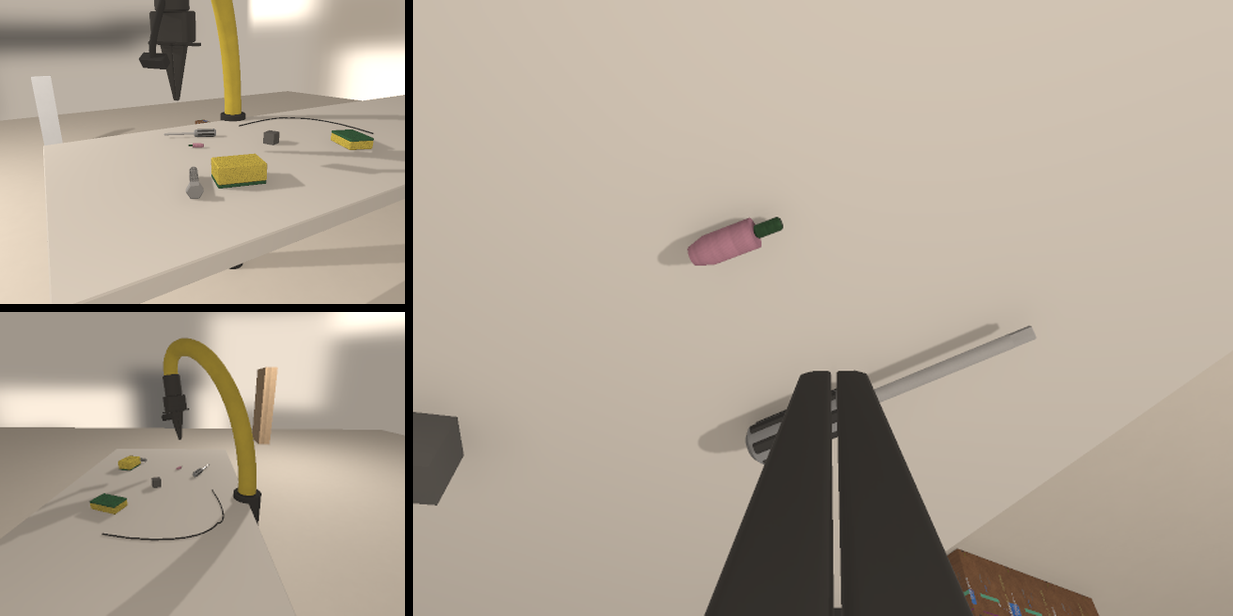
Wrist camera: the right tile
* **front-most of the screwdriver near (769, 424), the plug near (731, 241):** plug
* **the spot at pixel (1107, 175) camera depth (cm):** 22.2
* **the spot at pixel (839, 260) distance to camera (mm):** 237
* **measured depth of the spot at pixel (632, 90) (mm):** 191
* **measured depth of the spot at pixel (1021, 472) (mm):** 333
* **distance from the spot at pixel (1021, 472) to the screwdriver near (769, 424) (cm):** 15.7
